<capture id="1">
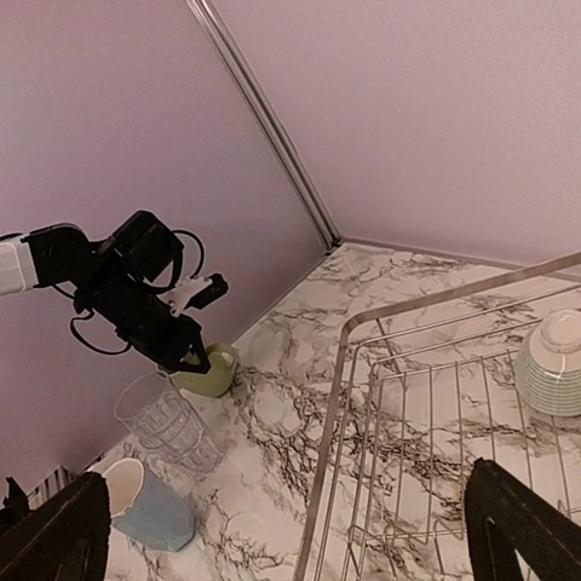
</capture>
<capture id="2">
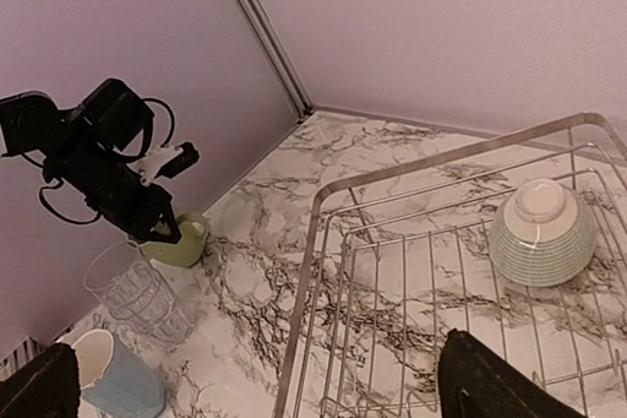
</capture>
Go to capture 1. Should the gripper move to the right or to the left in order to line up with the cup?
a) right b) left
b
